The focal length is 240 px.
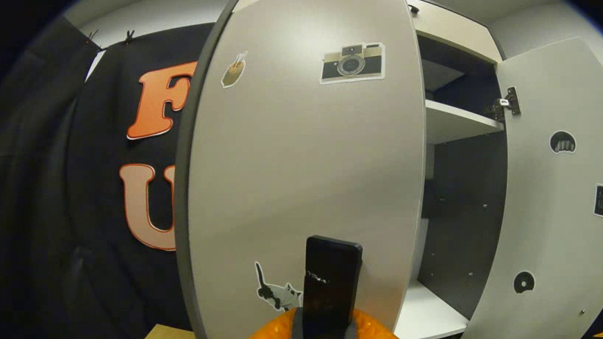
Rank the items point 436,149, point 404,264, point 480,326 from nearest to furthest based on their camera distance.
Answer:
point 404,264 → point 480,326 → point 436,149

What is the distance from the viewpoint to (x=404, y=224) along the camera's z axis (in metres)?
0.137

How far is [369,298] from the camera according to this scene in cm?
14.0

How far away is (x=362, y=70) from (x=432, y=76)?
0.476m

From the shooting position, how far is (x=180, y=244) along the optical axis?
26.2cm

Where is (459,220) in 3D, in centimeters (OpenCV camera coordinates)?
(36.1, 12.2, 43.9)

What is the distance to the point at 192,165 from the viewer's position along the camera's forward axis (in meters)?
0.267

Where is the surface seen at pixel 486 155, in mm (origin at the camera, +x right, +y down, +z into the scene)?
(377, -49, 376)

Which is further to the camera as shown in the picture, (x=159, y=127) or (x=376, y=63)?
(x=159, y=127)

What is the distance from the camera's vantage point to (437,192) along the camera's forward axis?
1.775 feet

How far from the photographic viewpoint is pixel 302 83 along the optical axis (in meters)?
0.174

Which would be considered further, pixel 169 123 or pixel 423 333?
pixel 169 123

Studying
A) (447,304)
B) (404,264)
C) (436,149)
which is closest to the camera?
(404,264)

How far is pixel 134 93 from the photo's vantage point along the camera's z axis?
2.117 ft

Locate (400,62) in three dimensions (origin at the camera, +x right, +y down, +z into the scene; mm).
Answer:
(71, -95, 150)

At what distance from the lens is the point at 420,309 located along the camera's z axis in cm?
38.0

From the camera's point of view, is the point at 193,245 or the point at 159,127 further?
the point at 159,127

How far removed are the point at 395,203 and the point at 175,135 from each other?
2.310 feet

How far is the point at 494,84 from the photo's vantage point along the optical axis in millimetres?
340

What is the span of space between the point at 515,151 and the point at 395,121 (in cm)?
34.5

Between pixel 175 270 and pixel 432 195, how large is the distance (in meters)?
0.848

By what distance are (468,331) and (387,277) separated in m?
0.424

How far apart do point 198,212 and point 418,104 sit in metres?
0.256
